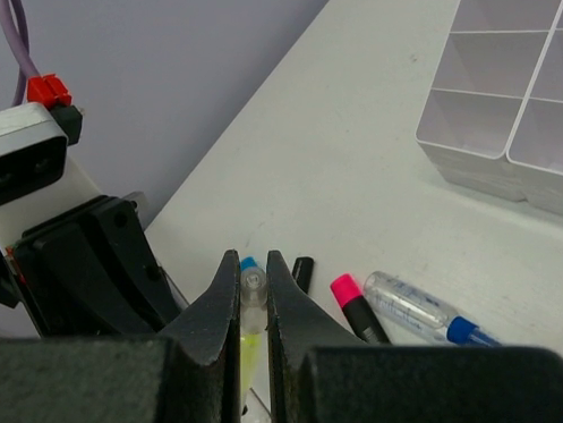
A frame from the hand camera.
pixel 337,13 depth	815 mm.
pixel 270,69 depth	894 mm.
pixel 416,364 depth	34 mm.
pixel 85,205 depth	229 mm.
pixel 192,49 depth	792 mm.
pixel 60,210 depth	223 mm.
